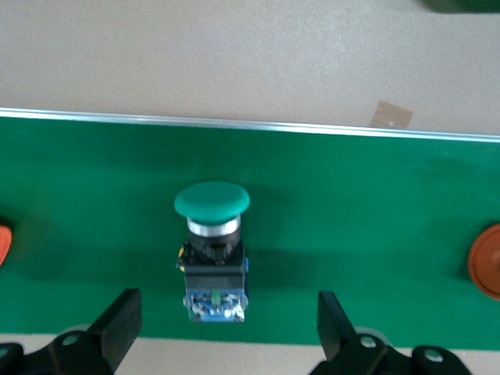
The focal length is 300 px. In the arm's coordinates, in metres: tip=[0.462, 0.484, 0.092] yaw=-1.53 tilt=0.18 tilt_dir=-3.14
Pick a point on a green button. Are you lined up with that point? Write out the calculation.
Green button: pixel (211, 250)
Spot straight below the gripper: (232, 293)
Offset right in the image ≈ -0.010 m
Offset up in the image ≈ 0.025 m
Image right, in the arm's axes = (cos(yaw), sin(yaw)) = (cos(-1.53), sin(-1.53)) = (0.041, -0.999)
Image up, in the arm's axes = (-sin(yaw), cos(yaw)) = (0.999, 0.041)
Move = offset right * image right + offset up * image up = -0.010 * (0.041, -0.999) + 0.025 * (0.999, 0.041) = (0.025, 0.011) m
Target = tip + move = (0.462, 0.484) + (0.025, 0.011) = (0.487, 0.495) m
Distance to move = sqrt(0.025^2 + 0.011^2) = 0.027 m
Lined up (within 0.02 m)? 0.027 >= 0.02, so no
